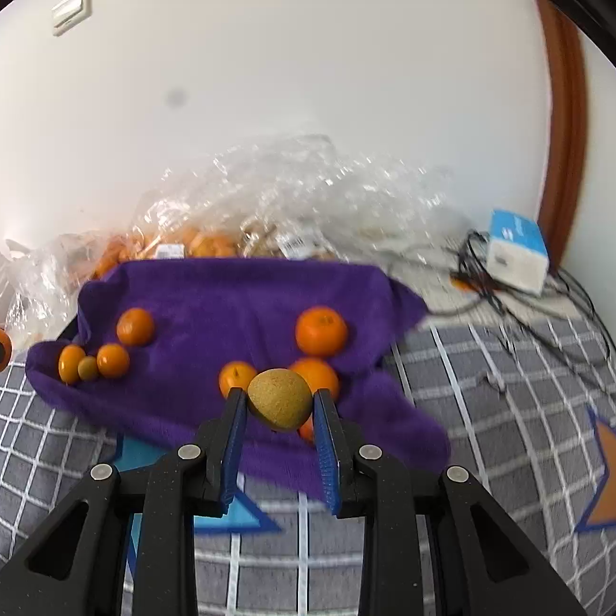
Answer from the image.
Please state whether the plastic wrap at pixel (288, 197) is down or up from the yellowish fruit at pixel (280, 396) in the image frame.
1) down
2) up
2)

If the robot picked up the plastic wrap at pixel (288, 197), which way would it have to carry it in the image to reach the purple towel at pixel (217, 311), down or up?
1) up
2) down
2)

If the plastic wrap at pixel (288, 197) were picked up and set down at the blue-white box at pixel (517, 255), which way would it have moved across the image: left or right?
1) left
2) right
2)

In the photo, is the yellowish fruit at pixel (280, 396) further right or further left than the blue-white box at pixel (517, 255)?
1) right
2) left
2)

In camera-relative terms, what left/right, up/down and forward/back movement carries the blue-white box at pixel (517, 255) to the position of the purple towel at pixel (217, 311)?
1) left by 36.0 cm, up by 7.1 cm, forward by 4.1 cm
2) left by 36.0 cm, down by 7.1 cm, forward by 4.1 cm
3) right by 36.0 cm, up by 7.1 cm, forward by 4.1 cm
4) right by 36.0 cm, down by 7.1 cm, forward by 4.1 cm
2)

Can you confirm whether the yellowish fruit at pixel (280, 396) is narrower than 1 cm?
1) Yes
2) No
2)

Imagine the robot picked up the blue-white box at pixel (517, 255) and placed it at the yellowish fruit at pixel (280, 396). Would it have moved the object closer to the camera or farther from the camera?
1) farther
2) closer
2)

